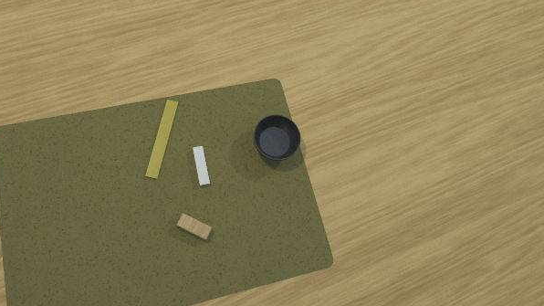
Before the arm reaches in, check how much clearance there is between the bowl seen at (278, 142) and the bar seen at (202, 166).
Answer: 3.6 inches
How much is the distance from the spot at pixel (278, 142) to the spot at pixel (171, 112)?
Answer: 8.1 inches
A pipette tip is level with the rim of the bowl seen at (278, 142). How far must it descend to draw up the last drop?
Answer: 1.0 inches
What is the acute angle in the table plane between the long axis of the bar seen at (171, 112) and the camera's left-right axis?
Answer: 80 deg
